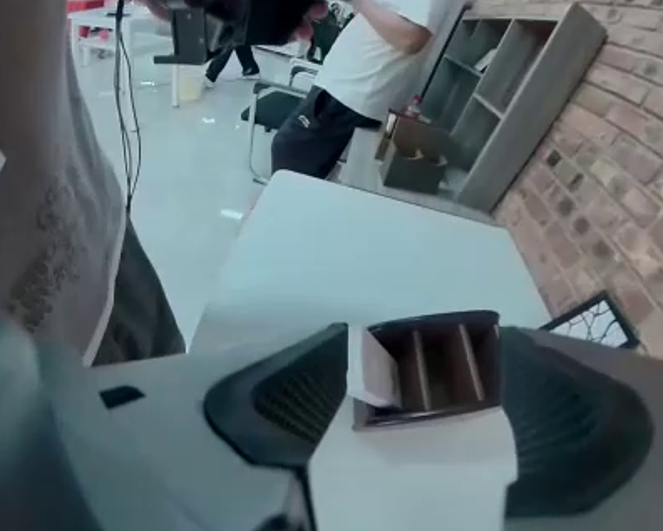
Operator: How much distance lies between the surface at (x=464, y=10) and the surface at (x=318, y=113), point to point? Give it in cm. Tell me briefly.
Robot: Estimated: 135.1 cm.
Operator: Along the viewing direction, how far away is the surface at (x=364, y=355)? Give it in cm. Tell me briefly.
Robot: 21.1 cm or so.
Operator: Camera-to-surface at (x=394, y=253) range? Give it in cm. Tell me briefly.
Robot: Looks like 46.6 cm.
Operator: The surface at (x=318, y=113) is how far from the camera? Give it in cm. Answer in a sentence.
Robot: It's about 81.8 cm away.
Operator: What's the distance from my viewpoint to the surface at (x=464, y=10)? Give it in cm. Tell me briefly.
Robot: Roughly 94.1 cm from the viewpoint.
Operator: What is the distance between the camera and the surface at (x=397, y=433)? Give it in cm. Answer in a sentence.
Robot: The surface at (x=397, y=433) sits about 29.0 cm away.
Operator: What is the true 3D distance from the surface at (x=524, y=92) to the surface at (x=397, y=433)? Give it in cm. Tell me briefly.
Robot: Somewhere around 69.1 cm.
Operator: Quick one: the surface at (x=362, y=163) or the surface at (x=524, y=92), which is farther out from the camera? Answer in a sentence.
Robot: It's the surface at (x=362, y=163).
